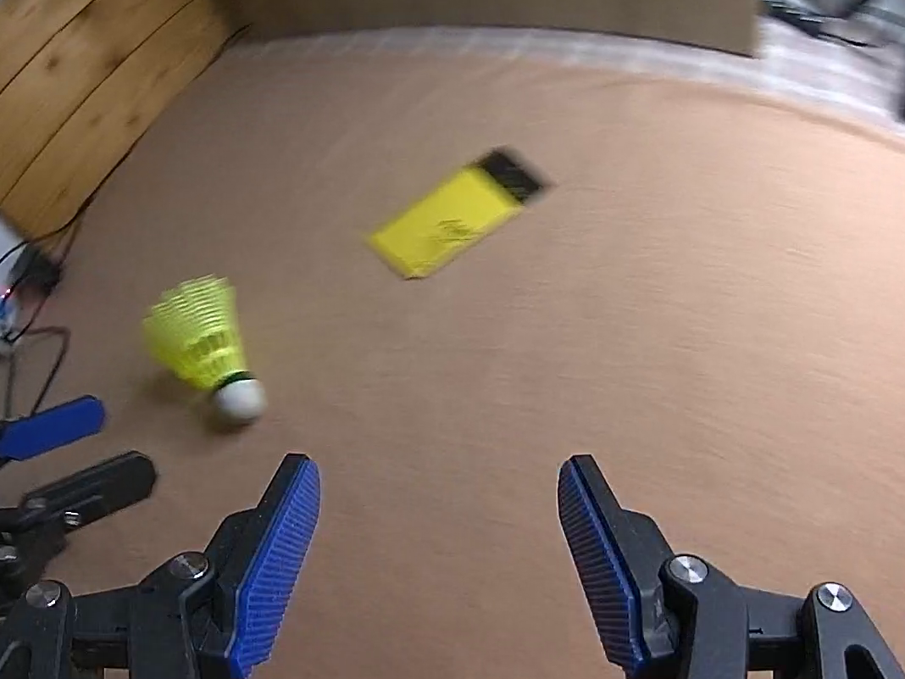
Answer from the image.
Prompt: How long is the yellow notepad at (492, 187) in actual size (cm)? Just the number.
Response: 9.8

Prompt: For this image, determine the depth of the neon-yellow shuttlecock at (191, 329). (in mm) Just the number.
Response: 263

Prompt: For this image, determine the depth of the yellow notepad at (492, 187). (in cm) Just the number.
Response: 29.4

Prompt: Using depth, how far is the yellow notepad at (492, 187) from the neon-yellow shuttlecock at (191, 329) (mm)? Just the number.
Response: 188

